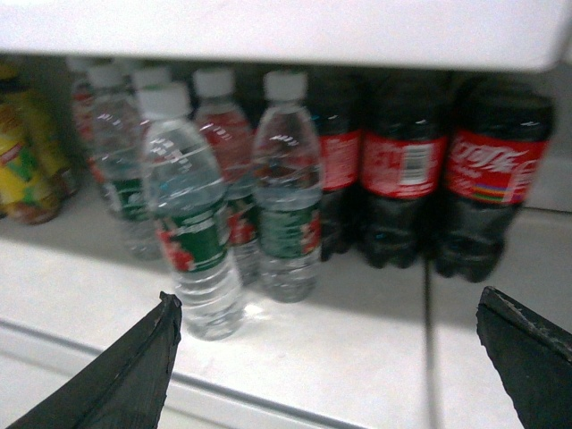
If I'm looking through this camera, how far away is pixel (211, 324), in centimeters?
Around 32.2 centimeters.
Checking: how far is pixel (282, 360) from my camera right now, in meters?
Around 0.320 meters.
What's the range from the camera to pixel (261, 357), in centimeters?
Around 32.3 centimeters.
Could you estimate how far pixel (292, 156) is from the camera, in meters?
Around 0.295 meters.
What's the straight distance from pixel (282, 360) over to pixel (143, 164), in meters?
Around 0.203 meters.
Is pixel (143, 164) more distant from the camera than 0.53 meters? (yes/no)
No.
